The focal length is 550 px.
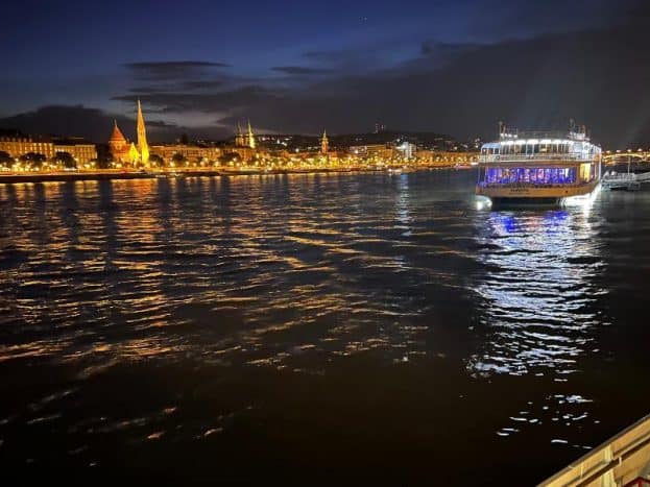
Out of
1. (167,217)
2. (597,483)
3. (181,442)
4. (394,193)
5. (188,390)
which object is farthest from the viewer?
(394,193)

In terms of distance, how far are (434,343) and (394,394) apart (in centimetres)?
305

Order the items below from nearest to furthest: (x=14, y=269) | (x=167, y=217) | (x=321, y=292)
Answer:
(x=321, y=292) → (x=14, y=269) → (x=167, y=217)

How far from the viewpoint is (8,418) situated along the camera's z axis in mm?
9764

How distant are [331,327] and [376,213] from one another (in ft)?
113

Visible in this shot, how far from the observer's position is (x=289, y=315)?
1554 cm

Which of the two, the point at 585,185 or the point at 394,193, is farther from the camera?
the point at 394,193

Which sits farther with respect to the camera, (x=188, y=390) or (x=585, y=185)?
(x=585, y=185)

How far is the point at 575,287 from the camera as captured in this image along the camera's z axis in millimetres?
18149

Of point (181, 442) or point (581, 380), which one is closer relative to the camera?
point (181, 442)

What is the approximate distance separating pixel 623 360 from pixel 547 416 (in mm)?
3493

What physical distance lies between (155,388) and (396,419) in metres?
4.71

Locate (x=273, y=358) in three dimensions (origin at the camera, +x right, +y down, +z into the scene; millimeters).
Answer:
(-1119, 2515, 12155)

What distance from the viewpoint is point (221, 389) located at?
10.6m

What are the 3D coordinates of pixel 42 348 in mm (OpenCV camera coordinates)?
(-6755, 2519, 13326)

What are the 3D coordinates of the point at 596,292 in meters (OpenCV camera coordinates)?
(8.61, 1.56, 17.49)

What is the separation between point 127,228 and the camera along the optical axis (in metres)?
39.0

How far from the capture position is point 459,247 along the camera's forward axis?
27357 millimetres

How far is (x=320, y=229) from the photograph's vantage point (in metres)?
36.0

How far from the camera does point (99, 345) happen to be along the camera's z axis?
13.4 meters

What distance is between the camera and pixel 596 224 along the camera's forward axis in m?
35.3

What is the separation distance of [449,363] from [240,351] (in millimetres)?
4618

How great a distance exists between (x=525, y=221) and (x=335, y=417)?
31839 mm
